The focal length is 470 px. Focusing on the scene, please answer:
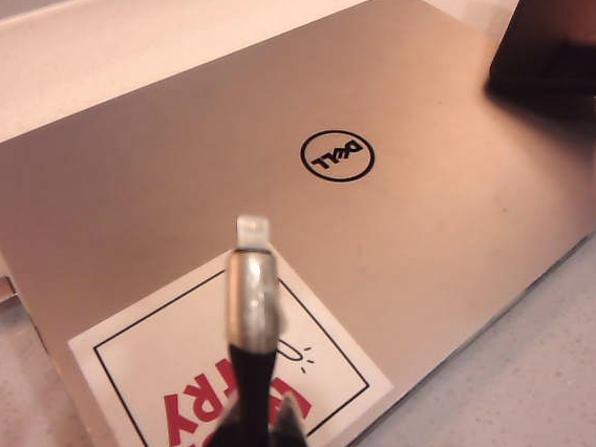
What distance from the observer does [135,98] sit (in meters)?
0.28

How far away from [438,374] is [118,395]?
0.13 m

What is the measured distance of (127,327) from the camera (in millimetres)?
192

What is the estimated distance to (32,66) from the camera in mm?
333

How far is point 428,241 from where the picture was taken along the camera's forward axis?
8.71 inches

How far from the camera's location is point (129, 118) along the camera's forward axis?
270 mm

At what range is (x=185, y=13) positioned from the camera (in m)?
0.38

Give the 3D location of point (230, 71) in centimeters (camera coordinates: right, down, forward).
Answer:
(-4.2, -9.5, 29.9)

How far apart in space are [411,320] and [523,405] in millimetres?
58

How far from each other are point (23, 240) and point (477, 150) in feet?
0.76

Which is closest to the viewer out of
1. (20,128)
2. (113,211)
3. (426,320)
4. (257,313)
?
(257,313)

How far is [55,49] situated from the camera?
0.35 meters

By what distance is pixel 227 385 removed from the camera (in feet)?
0.58

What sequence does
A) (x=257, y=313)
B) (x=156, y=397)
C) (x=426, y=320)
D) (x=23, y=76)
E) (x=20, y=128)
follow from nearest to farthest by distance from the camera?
(x=257, y=313) < (x=156, y=397) < (x=426, y=320) < (x=20, y=128) < (x=23, y=76)

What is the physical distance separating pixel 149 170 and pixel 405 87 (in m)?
0.16

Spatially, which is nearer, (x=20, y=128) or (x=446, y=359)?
(x=446, y=359)

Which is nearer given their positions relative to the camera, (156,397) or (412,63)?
(156,397)

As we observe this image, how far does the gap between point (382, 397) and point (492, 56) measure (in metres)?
0.24

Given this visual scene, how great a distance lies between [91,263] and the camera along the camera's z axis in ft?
0.69

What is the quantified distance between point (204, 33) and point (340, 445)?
1.016 ft

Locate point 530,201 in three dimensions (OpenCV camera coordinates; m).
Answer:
(0.117, -0.011, 0.237)

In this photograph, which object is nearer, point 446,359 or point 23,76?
point 446,359

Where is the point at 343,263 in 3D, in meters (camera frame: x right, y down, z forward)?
(0.020, 0.018, 0.212)
